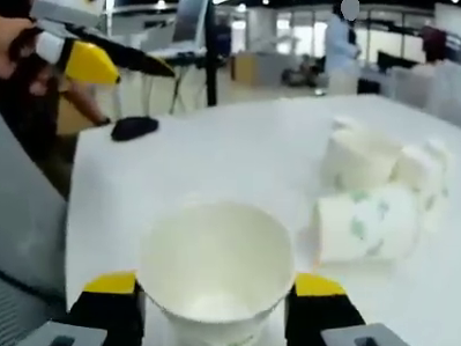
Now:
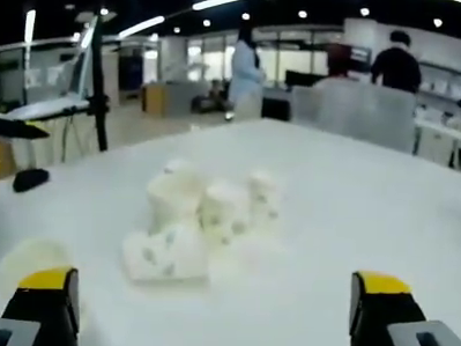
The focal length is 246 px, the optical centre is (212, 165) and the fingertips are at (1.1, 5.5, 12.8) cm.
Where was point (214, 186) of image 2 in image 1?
[407, 149]
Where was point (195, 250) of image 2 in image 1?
[411, 222]
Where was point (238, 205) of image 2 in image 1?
[433, 174]
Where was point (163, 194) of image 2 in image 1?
[360, 151]
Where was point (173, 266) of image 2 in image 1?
[382, 243]
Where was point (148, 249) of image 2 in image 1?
[357, 219]
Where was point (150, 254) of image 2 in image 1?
[360, 225]
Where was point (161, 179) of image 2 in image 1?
[342, 134]
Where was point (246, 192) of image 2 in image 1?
[436, 161]
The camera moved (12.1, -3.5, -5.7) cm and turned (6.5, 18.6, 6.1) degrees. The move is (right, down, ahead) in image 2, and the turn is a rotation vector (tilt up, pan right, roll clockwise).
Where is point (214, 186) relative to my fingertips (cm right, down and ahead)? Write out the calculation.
Same point in image 1: (407, 149)
Lens distortion: too large to triangulate
Depth ≈ 29.6 cm
Right of the camera = (x - centre x) * depth / focal length = (214 - 212) * 29.6 / 246 = 0.2 cm
Down from the camera = (y - centre y) * depth / focal length = (186 - 165) * 29.6 / 246 = 2.5 cm
From the fingertips = (right, down, depth) - fingertips = (0.2, 2.5, 29.6) - (1.1, 5.5, 12.8) = (-0.9, -3.0, 16.8) cm
Is that point where the fingertips would close? no
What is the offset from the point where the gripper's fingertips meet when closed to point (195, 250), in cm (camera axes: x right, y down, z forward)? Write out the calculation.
Same point in image 1: (411, 222)
Lens distortion: too large to triangulate
Depth ≈ 23.3 cm
Right of the camera ≈ -1.7 cm
Down from the camera ≈ 8.4 cm
From the fingertips = (right, down, depth) - fingertips = (-1.7, 8.4, 23.3) - (1.1, 5.5, 12.8) = (-2.8, 2.9, 10.5) cm
Is that point where the fingertips would close? no
